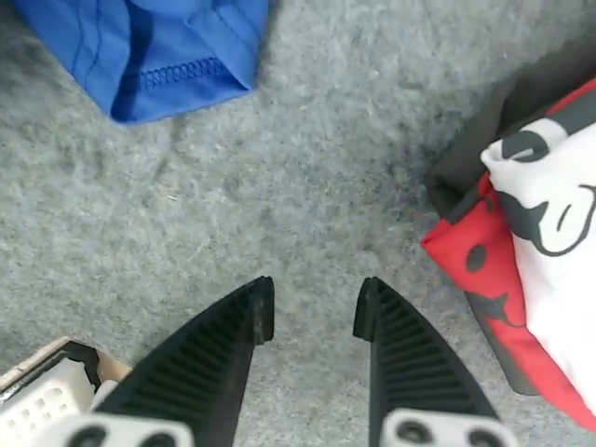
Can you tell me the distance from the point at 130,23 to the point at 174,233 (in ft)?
0.28

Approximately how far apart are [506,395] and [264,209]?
6.89 inches

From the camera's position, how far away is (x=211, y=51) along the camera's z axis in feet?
0.53

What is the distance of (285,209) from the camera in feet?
0.62

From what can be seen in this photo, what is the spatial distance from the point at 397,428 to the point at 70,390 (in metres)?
0.19

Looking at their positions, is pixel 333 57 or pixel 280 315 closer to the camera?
pixel 333 57

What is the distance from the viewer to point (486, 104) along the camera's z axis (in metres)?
0.18

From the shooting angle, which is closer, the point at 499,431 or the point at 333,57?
the point at 499,431

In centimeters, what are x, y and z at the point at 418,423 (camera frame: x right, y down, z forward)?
(2.0, 3.6, 7.5)

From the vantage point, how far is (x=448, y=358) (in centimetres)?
9.6

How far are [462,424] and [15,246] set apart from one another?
0.648 ft

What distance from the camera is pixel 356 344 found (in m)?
0.22

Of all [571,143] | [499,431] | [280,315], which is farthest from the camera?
[280,315]

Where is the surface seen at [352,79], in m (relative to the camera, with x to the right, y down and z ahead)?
(0.018, -0.059, 0.170)

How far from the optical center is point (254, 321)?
4.67 inches

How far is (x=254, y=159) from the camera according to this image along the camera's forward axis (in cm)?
17.9

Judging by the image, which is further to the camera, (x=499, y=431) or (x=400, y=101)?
(x=400, y=101)

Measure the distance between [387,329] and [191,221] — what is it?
0.11 meters

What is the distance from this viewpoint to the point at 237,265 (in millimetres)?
196

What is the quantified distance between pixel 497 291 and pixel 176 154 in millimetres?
144

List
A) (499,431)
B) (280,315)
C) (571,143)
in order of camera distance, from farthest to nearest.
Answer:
(280,315), (571,143), (499,431)

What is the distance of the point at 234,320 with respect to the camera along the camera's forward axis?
0.11m

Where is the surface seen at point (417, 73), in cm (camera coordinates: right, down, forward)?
(4.5, -6.2, 17.2)
